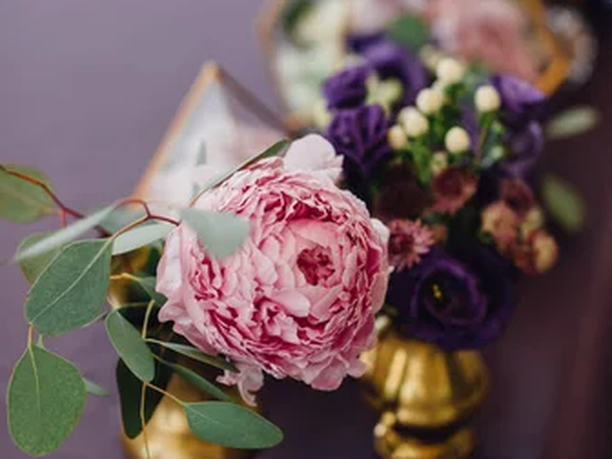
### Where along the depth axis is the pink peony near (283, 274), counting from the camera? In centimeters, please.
About 83.1 centimeters.

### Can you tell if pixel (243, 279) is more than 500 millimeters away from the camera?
yep

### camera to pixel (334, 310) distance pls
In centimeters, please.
Roughly 84.4 centimeters.

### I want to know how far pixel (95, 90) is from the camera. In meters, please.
1.429 meters from the camera.

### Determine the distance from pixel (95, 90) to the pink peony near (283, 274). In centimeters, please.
I get 63.4 centimeters.

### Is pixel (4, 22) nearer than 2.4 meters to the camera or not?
yep

